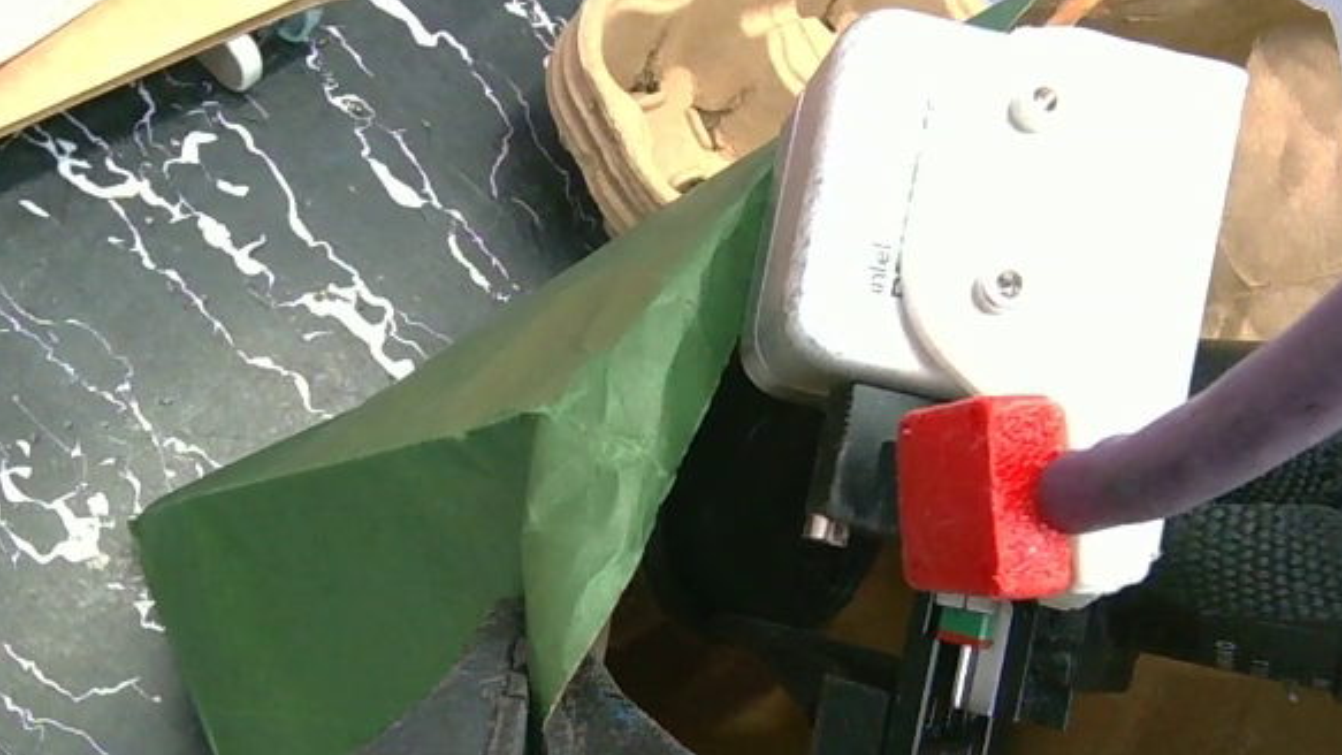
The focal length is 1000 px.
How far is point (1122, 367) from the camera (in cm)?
10.2
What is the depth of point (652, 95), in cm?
41.6
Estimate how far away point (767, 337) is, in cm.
11.3
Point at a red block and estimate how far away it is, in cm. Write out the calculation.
Pixel: (979, 445)
Edges: (979, 399), (987, 595)
Apparent size = √((987 - 979)² + (595 - 399)²) = 196 px
Actual size ≈ 1.9 cm
Distance from the camera = focal length × actual size / apparent size = 1000 × 1.9 / 196 = 9.7 cm
